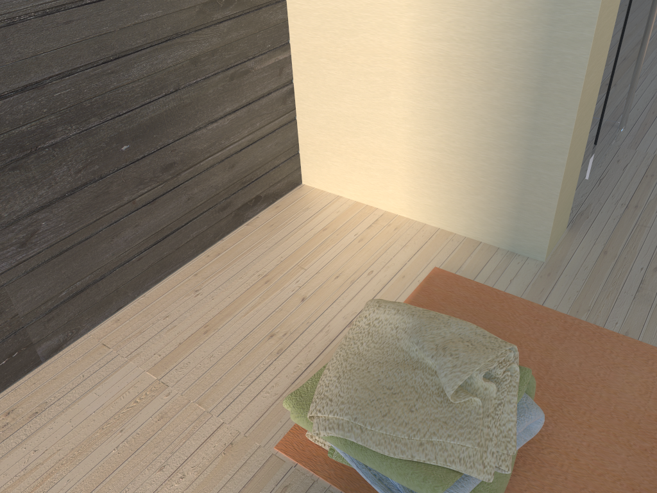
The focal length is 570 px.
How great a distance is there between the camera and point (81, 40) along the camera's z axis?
122 centimetres

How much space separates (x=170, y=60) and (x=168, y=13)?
11cm

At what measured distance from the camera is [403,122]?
1672 millimetres

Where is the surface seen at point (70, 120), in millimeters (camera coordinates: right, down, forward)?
(-570, -279, 1259)

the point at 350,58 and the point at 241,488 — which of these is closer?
the point at 241,488

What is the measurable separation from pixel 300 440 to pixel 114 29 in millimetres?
988

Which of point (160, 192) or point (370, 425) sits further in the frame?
point (160, 192)

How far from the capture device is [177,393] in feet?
4.28

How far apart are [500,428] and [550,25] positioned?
35.4 inches

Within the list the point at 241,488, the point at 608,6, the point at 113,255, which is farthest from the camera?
the point at 113,255

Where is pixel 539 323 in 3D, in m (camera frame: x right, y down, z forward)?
(0.53, 0.19, 1.43)

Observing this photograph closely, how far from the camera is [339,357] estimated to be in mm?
1157

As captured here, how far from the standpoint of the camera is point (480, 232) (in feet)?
5.60

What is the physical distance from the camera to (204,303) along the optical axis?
155 cm

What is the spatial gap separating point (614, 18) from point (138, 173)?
1239 millimetres

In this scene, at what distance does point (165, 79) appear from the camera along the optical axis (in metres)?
1.43

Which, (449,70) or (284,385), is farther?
(449,70)

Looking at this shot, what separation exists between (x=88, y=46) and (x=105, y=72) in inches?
2.7

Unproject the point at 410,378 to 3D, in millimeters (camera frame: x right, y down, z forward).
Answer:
(158, 255, 1102)

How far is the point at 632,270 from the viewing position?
62.1 inches

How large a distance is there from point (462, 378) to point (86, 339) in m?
0.96

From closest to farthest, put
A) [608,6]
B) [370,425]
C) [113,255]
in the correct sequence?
[370,425]
[608,6]
[113,255]

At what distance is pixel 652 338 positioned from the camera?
1.37m
